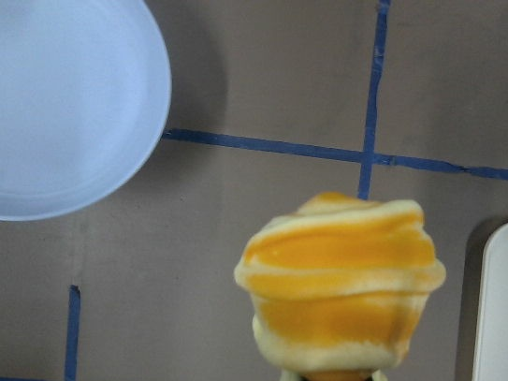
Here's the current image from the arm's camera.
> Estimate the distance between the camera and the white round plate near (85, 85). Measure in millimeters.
Approximately 369 mm.
